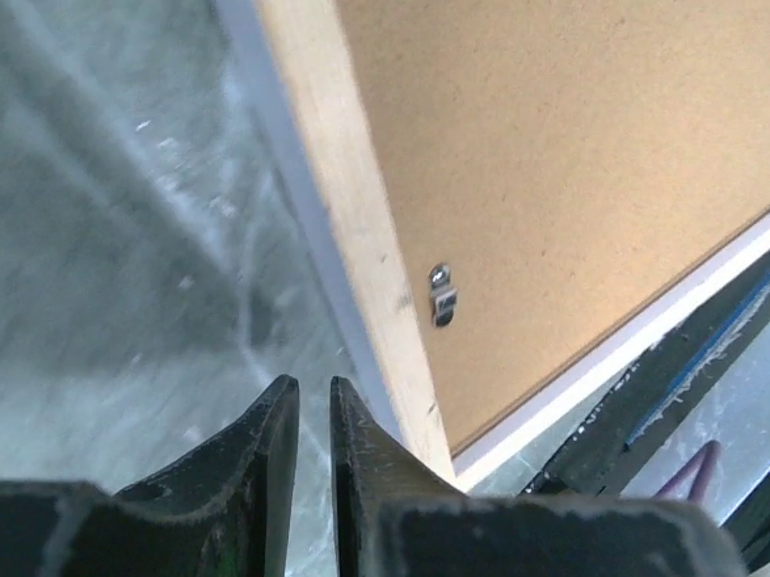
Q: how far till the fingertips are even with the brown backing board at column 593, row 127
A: Roughly 78 mm ahead of the tips.
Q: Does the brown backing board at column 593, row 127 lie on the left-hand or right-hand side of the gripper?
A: It's right for the brown backing board at column 593, row 127.
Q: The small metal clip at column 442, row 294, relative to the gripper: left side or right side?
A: For the small metal clip at column 442, row 294, it's right.
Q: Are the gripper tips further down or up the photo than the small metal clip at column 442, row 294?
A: The gripper tips are further down in the photo.
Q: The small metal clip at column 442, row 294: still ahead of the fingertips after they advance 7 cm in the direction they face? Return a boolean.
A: false
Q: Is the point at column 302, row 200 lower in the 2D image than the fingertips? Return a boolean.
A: False.
